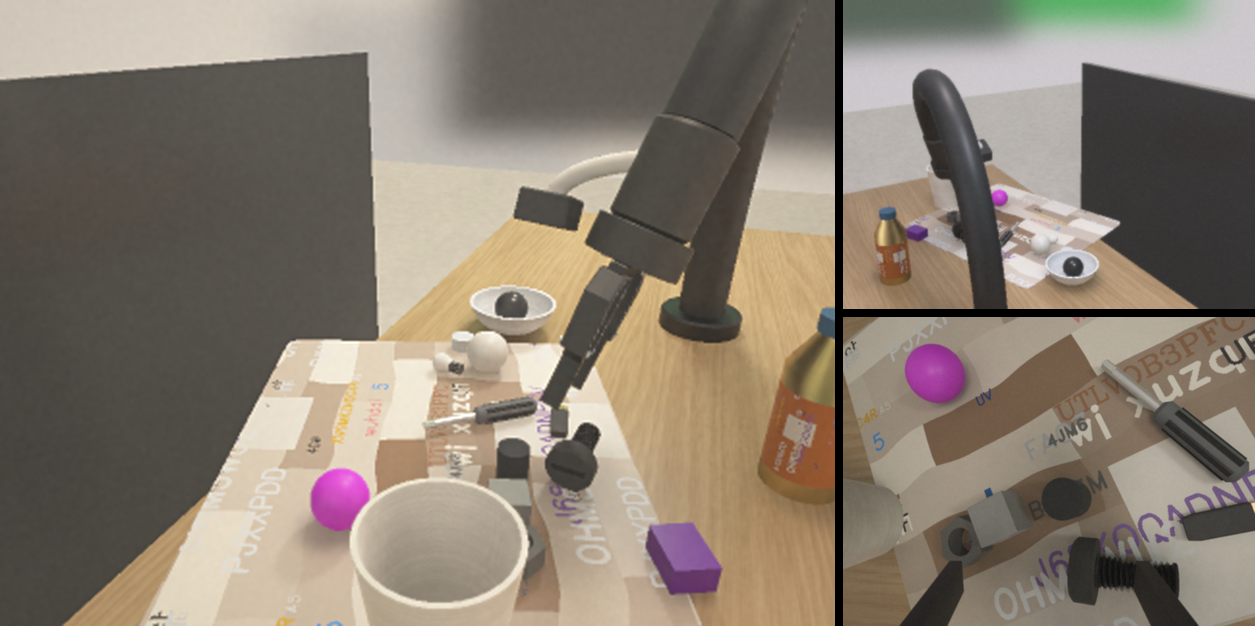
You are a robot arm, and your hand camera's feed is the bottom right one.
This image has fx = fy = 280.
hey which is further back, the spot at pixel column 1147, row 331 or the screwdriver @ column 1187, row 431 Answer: the spot at pixel column 1147, row 331
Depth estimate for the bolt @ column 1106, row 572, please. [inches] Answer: 6.2 in
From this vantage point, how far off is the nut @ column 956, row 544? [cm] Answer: 21.2 cm
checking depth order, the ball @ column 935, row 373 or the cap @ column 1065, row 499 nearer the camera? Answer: the cap
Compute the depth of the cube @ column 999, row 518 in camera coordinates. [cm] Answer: 18.1 cm
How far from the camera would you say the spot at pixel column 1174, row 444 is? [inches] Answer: 7.0 in
